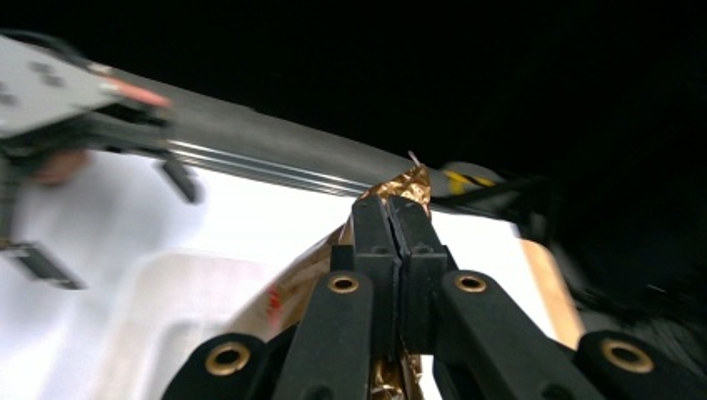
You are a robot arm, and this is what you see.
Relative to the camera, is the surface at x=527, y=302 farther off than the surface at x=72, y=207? yes
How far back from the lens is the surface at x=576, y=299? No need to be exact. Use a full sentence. The photo places the surface at x=576, y=299 at a depth of 1.40 m.
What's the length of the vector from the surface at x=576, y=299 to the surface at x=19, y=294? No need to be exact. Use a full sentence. As the crow flies, the surface at x=576, y=299 to the surface at x=19, y=294 is 1.63 m.
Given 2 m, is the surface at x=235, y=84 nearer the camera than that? yes
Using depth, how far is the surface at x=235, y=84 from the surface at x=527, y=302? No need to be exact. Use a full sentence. As the crow flies, the surface at x=235, y=84 to the surface at x=527, y=302 is 1.10 m.
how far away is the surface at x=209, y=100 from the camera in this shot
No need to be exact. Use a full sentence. The range from the camera to the surface at x=209, y=100 is 1.31 m.
